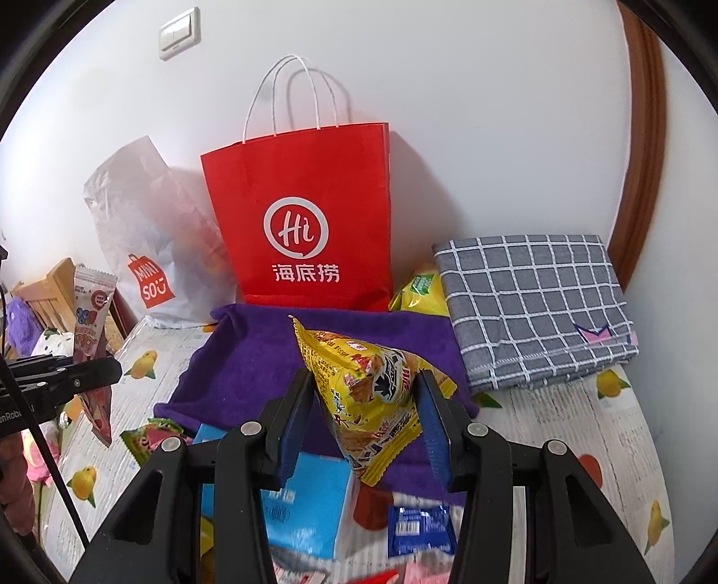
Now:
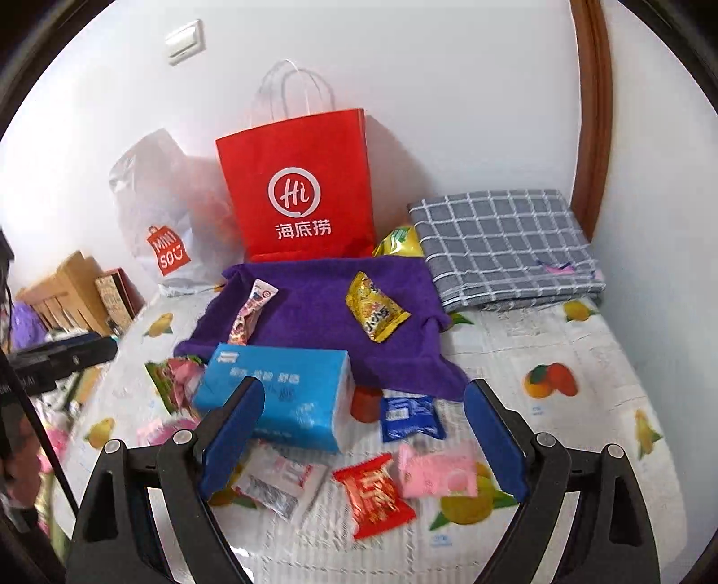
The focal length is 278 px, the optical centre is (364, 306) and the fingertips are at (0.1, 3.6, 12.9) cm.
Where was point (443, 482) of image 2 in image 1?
out of view
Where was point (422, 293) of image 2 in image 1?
[446, 365]
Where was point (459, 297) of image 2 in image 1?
[489, 378]
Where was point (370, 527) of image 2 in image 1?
out of view
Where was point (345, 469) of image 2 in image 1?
[346, 581]
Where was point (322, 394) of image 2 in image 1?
[322, 518]
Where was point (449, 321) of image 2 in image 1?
[476, 409]
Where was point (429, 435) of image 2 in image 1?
[441, 550]
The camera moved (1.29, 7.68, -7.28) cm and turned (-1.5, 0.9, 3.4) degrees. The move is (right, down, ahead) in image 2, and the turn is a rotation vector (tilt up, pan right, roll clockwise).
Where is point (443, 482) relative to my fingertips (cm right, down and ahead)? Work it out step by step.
Same point in image 1: out of view, so can't triangulate
Depth by eye: about 19.4 cm
Right of the camera: about 6.7 cm
Down from the camera: about 14.9 cm
Offset = (right, down, depth) - fingertips = (6.7, 14.9, 19.4) - (0.1, 3.6, 12.9) = (6.6, 11.3, 6.5) cm
Would the fingertips close on that exact spot? no
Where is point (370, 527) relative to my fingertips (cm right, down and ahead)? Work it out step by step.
Same point in image 1: out of view, so can't triangulate
Depth by eye: about 17.5 cm
Right of the camera: about 0.5 cm
Down from the camera: about 18.3 cm
Offset = (right, down, depth) - fingertips = (0.5, 18.3, 17.5) - (0.1, 3.6, 12.9) = (0.4, 14.7, 4.6) cm
Would the fingertips close on that exact spot? no
